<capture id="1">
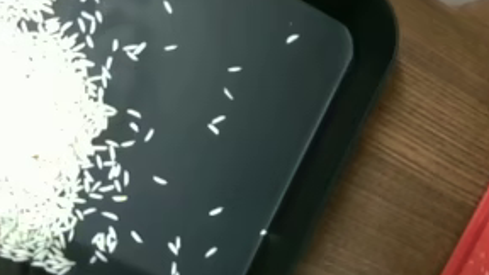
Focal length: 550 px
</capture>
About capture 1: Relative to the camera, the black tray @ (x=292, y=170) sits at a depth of 26.7 centimetres.
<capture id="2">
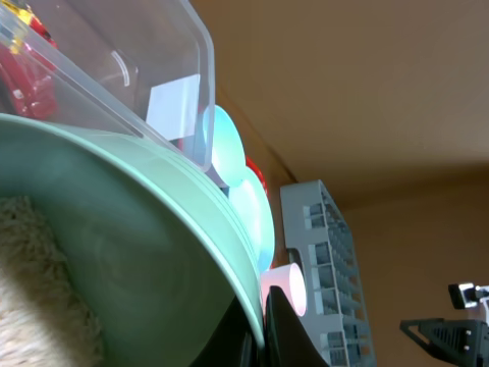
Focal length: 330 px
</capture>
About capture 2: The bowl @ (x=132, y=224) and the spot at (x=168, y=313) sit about 3.8 centimetres from each other.
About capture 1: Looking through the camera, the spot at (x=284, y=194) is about 26.6 centimetres away.
